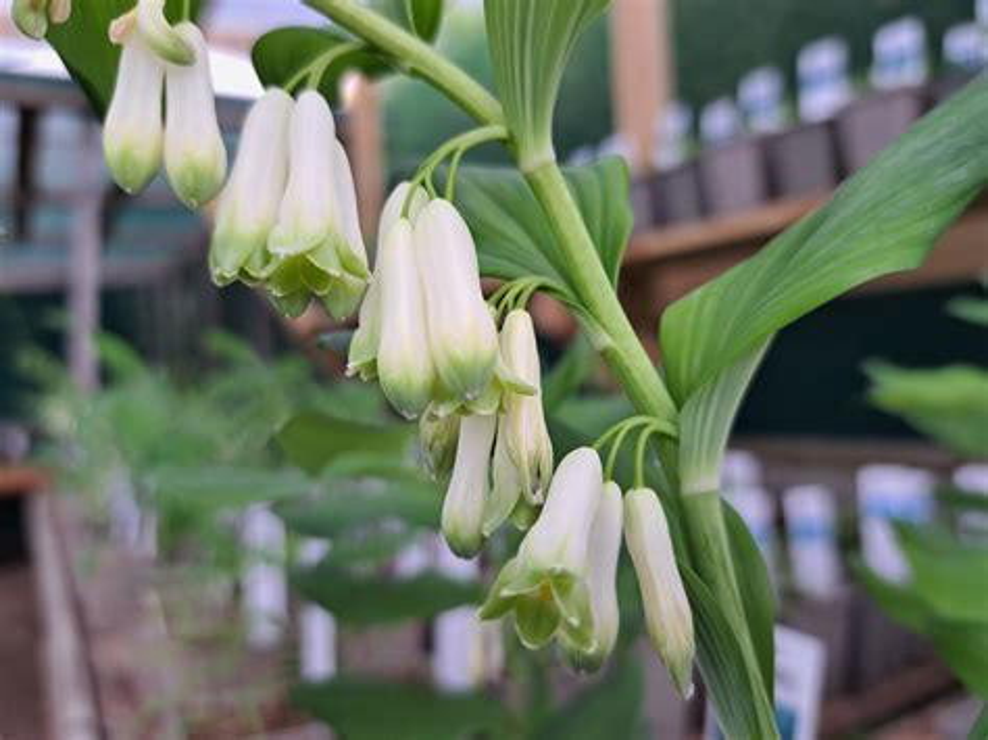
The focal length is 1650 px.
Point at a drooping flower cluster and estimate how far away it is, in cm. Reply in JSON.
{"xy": [292, 209], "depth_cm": 16.6}
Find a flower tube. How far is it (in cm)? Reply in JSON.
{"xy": [661, 586], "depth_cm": 16.4}
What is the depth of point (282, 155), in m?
0.17
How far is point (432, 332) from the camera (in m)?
0.16
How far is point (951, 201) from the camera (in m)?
0.16
